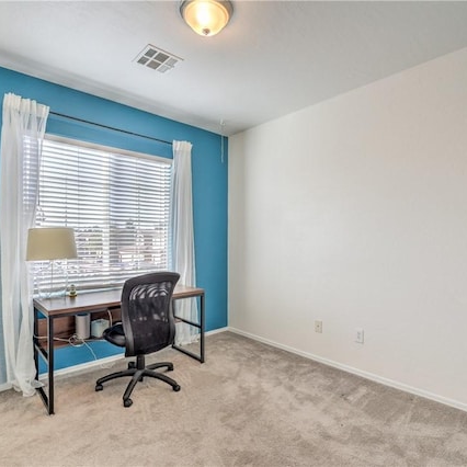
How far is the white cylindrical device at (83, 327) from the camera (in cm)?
267.5
